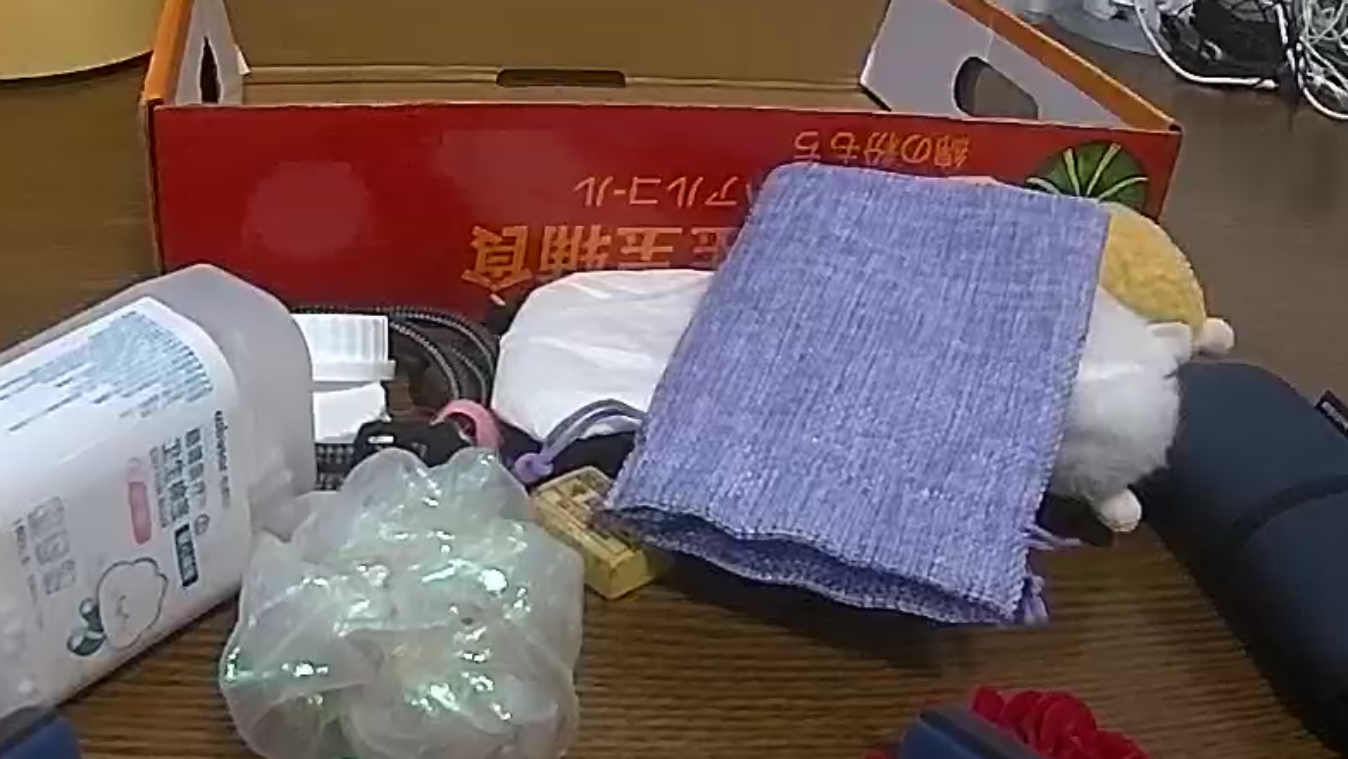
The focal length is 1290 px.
If your backpack had only a little room left, which would be harder to squeeze in: the lilac cloth pouch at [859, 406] or the plush toy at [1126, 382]?
[A] the plush toy
[B] the lilac cloth pouch
B
If you resized a life-size image of the lilac cloth pouch to match the actual dimensions of the plush toy, would you be enlarging it?
[A] no
[B] yes
A
Would a small pan to the left move the plush toy closer to the edge of the picture?
[A] yes
[B] no
A
Is the strip of image to the left of the plush toy narrower than the strip to its right?
[A] yes
[B] no
B
